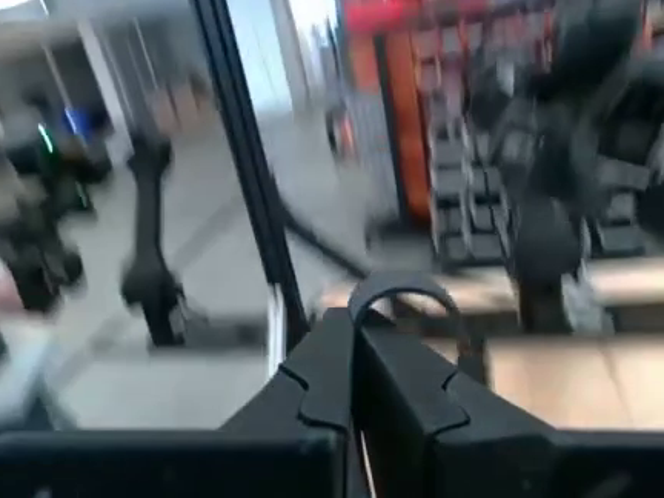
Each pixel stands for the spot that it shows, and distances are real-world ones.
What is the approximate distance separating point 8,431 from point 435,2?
2221mm

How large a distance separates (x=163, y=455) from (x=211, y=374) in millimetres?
2240

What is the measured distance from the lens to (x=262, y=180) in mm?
673

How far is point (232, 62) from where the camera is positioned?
61.7cm

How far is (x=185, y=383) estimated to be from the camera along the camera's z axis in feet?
6.988

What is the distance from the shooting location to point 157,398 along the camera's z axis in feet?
6.783

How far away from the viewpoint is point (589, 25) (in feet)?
1.311

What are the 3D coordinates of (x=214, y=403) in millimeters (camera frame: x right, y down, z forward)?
(-473, 617, 1967)

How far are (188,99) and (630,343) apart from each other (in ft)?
17.458

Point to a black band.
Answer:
[406,297]

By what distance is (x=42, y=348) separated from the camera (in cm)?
105.1

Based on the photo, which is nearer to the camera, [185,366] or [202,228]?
[185,366]

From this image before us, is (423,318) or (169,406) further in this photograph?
(169,406)

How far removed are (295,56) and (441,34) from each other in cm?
341.0

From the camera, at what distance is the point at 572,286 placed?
0.726 metres

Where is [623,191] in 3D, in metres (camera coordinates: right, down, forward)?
(0.221, -0.044, 0.391)

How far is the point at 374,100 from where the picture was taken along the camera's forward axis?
8.639ft

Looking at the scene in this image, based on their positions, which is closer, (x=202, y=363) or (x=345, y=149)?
(x=202, y=363)
